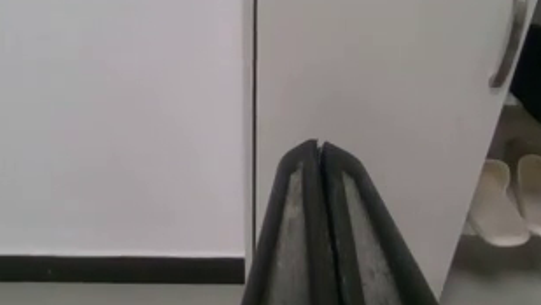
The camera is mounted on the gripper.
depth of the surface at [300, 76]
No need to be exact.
Approximately 54 centimeters.
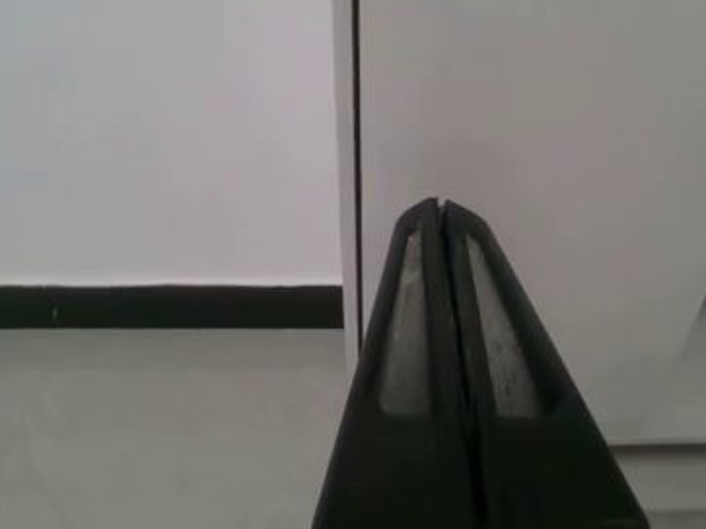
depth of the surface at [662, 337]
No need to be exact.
Approximately 46 centimeters.
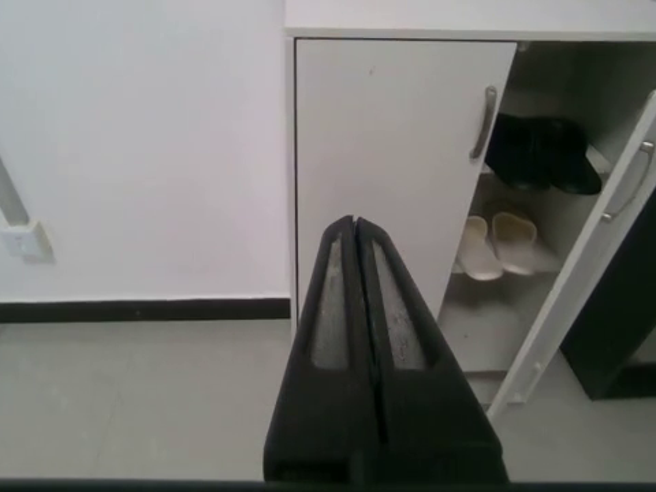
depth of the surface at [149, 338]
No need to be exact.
Approximately 109 centimeters.
